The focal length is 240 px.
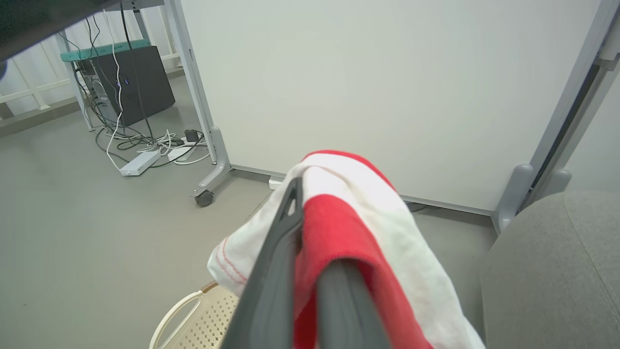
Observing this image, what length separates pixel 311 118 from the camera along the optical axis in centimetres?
70.1

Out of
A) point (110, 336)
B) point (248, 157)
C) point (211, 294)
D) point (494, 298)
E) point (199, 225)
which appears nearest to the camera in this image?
point (494, 298)

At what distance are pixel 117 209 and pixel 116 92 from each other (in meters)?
1.106

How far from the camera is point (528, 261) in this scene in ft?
1.016

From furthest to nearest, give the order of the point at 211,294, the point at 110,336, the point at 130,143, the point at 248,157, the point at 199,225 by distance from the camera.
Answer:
the point at 130,143, the point at 248,157, the point at 199,225, the point at 110,336, the point at 211,294

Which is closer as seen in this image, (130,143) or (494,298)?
(494,298)

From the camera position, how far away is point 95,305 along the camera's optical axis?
57.2 centimetres

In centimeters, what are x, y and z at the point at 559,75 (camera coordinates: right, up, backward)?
(50.0, 19.7, -43.6)

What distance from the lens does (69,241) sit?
2.499ft

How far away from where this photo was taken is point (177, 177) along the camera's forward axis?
104.2 cm

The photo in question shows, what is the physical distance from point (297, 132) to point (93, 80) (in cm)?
162.3

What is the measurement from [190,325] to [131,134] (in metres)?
1.555

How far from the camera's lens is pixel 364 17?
514 mm

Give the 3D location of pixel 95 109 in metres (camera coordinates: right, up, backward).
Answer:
(-1.519, 0.460, -1.622)

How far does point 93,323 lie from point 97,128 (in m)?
1.683

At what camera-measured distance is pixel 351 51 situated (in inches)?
22.10

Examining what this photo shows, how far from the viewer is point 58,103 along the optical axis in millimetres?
2070

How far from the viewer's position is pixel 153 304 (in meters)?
0.568

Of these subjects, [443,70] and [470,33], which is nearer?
[470,33]

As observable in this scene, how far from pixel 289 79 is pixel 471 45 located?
43.3 centimetres

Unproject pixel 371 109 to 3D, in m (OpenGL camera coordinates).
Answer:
(0.168, 0.171, -0.619)

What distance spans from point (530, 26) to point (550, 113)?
0.187 m

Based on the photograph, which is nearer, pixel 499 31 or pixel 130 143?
pixel 499 31
